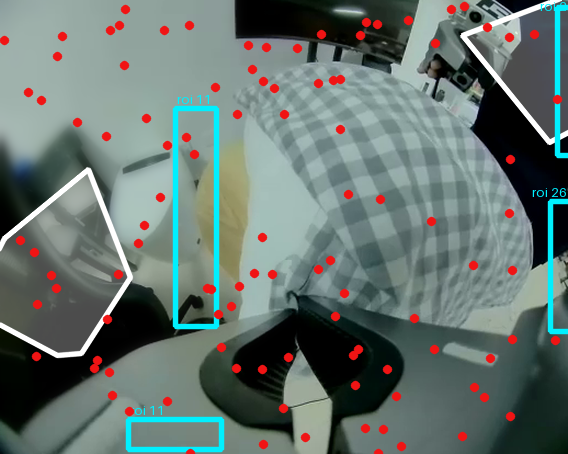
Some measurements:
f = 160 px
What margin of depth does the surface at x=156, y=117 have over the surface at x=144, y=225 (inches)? around 5.9 inches
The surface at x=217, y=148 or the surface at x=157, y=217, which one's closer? the surface at x=157, y=217
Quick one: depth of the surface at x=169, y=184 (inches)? around 26.4 inches
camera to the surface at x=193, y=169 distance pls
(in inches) around 44.1 inches
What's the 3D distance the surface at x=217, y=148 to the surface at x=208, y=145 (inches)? around 2.8 inches
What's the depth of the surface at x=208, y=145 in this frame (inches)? around 41.2 inches
